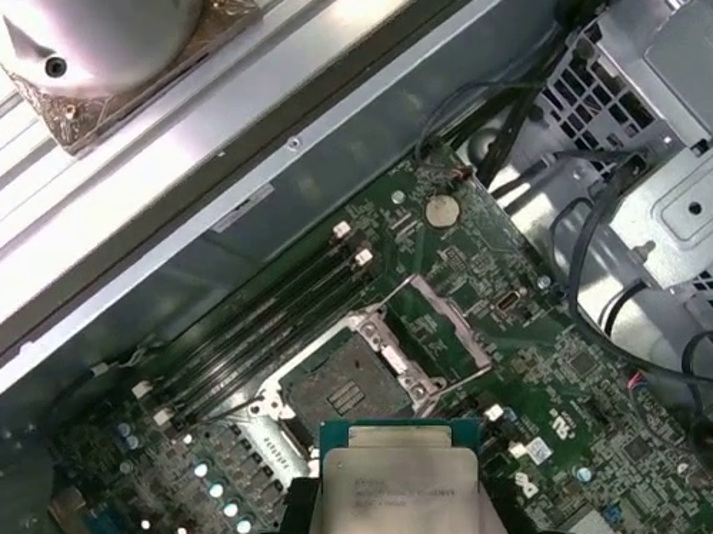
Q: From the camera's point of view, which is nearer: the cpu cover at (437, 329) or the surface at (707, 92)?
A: The surface at (707, 92).
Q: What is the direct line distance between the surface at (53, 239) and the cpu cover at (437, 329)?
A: 25.9 cm.
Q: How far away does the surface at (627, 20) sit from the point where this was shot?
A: 26.8 cm.
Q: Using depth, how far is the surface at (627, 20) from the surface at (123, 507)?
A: 37.8 cm.
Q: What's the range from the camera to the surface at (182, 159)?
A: 38.1 cm.
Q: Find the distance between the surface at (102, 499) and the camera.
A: 33.1 cm.
